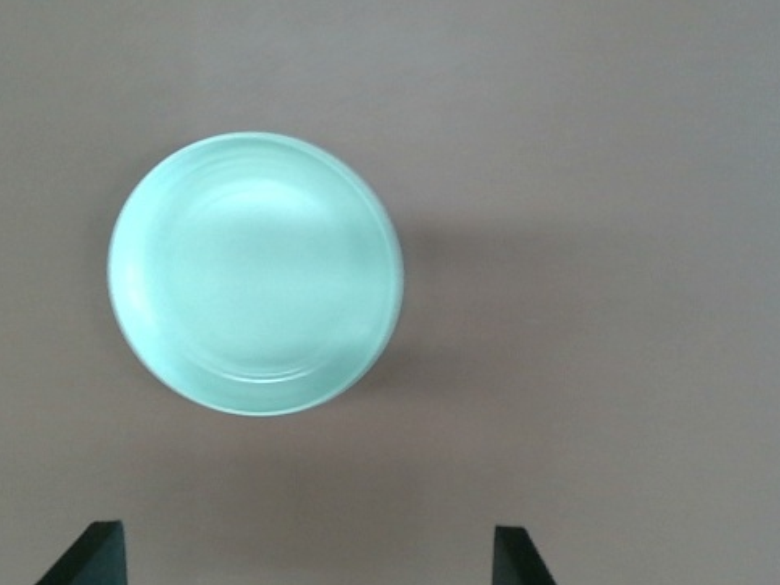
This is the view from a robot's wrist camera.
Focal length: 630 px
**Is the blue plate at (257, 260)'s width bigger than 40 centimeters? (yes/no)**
No

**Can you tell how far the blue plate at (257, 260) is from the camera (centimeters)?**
44.5

